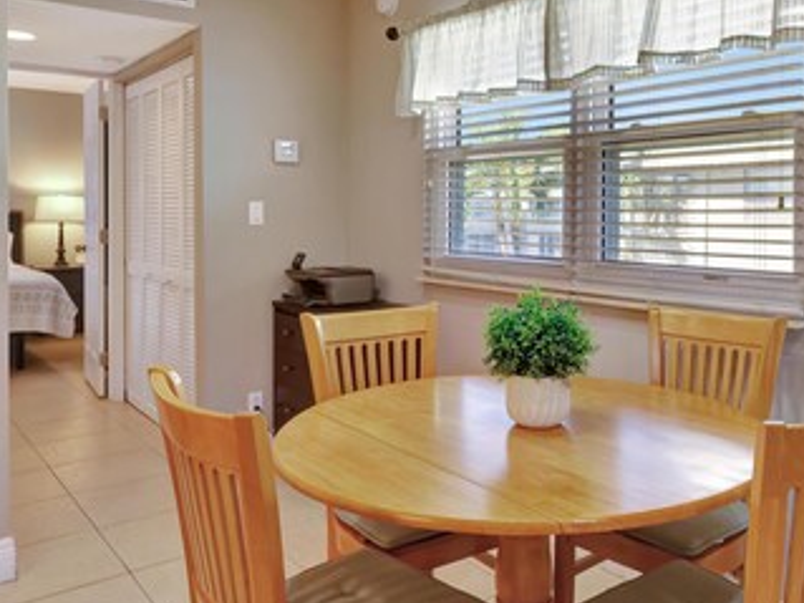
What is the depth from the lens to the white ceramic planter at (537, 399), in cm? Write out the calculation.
Edges: (505, 402), (571, 402)
Real span across the view ~ 14.5 cm
Span in pixels = 571 - 505 = 66 px
Focal length ~ 750 px
Depth = focal length * real span / span in pixels = 750 * 14.5 / 66 = 164.8 cm
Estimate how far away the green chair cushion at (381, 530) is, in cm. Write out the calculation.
Edges: (333, 512), (438, 537)
Real span across the view ~ 25.4 cm
Span in pixels = sqrt((438 - 333)**2 + (537 - 512)**2) = 108 px
Depth = focal length * real span / span in pixels = 750 * 25.4 / 108 = 176.4 cm
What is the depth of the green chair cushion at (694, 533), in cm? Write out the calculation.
Edges: (628, 538), (746, 506)
Real span across the view ~ 28.5 cm
Span in pixels = sqrt((746 - 628)**2 + (538 - 506)**2) = 122 px
Depth = focal length * real span / span in pixels = 750 * 28.5 / 122 = 175.2 cm
